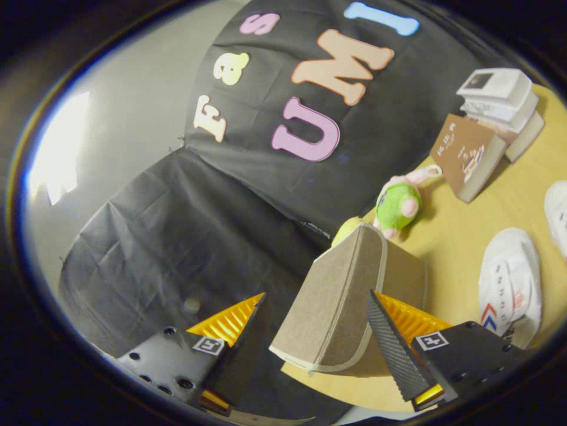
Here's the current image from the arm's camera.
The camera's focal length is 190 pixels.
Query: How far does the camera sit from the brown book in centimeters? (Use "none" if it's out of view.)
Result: 24.3
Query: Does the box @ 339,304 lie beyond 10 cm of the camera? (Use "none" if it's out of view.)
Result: Yes.
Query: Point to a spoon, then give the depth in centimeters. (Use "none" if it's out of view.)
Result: none
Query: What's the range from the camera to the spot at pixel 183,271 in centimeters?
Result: 78.6
